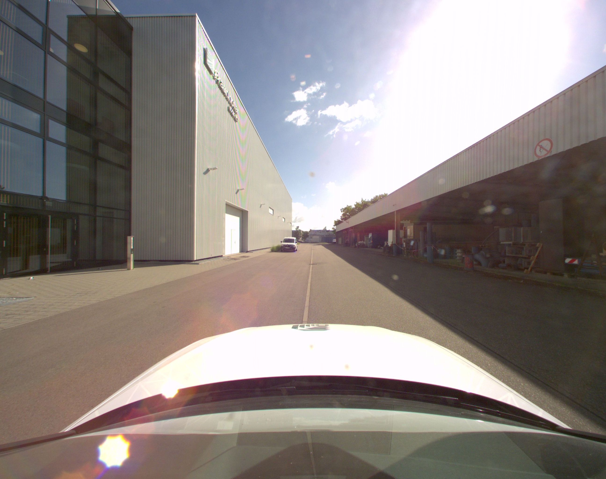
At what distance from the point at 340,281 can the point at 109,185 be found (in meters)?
14.7

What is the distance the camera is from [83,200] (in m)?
13.5

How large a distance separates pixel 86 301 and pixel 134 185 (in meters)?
10.8

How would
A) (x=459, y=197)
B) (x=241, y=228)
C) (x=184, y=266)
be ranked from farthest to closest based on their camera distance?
(x=241, y=228) → (x=459, y=197) → (x=184, y=266)

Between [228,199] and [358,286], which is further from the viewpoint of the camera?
[228,199]

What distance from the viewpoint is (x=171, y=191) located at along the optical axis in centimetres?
1332

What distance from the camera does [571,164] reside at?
38.1 feet

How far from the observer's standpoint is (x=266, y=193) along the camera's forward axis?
33508 mm

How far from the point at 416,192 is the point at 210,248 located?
48.7ft

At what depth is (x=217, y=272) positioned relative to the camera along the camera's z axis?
1006 cm

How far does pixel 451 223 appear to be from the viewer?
21015 mm

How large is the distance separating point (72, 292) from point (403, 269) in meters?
11.7

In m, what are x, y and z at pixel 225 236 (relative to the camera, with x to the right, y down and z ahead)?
(-7.08, -0.17, 19.74)

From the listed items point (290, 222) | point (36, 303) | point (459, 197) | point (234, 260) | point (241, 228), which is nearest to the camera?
point (36, 303)

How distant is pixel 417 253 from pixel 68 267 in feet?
68.4

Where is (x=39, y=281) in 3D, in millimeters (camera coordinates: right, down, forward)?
(-8949, 1420, 7579)

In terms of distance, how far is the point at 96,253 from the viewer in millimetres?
13429

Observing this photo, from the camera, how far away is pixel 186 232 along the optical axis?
13278 millimetres

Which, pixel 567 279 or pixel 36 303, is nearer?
pixel 36 303

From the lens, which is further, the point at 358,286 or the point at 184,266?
the point at 184,266

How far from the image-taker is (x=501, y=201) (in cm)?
2003

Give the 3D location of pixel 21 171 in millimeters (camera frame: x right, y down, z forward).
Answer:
(-10647, -2453, 8456)

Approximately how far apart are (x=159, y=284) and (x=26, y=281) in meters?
4.71
